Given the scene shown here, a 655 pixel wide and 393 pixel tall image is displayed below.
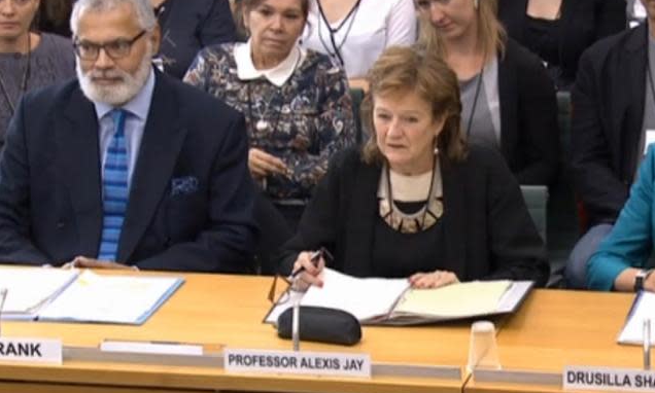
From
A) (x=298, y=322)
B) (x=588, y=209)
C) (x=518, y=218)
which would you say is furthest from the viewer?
(x=588, y=209)

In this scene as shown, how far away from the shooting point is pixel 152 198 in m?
4.52

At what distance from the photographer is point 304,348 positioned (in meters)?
3.56

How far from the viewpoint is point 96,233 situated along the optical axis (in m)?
4.54

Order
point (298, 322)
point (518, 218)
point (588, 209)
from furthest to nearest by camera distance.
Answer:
point (588, 209)
point (518, 218)
point (298, 322)

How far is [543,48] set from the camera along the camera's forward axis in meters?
5.72

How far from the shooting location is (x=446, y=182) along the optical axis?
4291 millimetres

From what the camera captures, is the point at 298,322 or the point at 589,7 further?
the point at 589,7

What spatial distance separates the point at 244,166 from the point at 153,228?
0.95 ft

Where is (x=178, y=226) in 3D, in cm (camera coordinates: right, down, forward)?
(-37, 8, 456)

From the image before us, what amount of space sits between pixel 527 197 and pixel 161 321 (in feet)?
3.90

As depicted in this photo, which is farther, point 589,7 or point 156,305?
point 589,7

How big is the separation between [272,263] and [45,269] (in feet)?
2.96

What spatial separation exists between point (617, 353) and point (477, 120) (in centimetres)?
185

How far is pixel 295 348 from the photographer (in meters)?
3.51

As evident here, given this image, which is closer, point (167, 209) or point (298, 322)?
point (298, 322)

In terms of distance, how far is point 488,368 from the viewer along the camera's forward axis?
3316 mm

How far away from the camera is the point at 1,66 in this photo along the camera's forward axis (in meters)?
5.46

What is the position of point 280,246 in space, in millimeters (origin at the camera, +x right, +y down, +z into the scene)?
(-127, 135, 4903)

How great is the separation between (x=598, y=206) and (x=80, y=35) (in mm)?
1537

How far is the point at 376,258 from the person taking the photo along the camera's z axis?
429 cm

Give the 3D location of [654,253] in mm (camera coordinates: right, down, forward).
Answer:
(804, 140, 4422)

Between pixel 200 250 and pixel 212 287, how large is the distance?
1.49 feet
